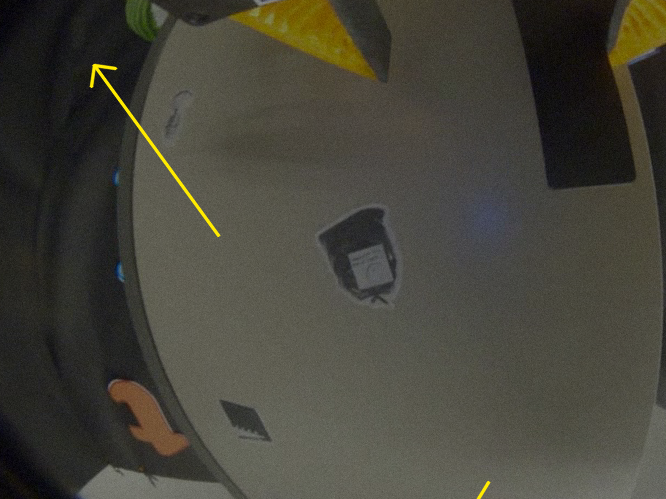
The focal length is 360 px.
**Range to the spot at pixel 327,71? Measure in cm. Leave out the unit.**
14.2

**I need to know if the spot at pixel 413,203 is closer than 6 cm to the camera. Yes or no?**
No

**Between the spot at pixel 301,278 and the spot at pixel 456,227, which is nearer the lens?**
spot at pixel 456,227

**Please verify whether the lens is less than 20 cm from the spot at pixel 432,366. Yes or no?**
Yes

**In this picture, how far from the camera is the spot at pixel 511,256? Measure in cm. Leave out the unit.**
12.6

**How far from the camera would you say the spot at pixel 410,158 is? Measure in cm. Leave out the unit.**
13.5

